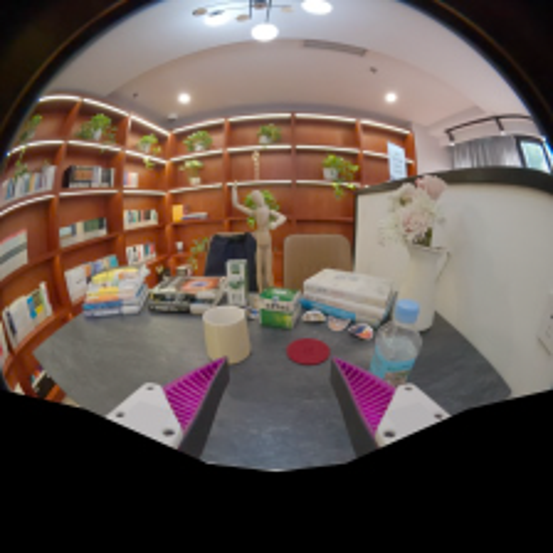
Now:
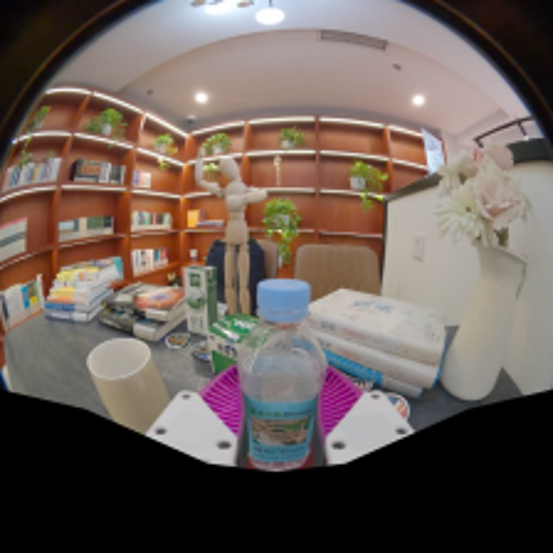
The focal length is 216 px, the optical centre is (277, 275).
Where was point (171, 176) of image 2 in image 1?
[155, 174]
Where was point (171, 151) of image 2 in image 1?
[155, 150]
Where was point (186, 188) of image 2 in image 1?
[170, 185]
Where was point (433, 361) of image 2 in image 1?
[382, 305]
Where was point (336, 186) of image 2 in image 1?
[311, 177]
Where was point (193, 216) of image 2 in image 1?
[178, 210]
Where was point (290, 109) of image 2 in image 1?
[267, 107]
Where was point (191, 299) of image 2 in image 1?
[232, 283]
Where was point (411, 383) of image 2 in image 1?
[371, 317]
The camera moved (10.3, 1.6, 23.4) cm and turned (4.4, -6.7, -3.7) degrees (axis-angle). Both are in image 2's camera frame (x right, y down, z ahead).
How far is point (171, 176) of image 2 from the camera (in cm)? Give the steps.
In image 1: (155, 174)
Lens distortion: too large to triangulate
Depth: about 230.6 cm
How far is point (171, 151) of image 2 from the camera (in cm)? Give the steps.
In image 1: (155, 150)
Lens distortion: too large to triangulate
Depth: about 191.7 cm
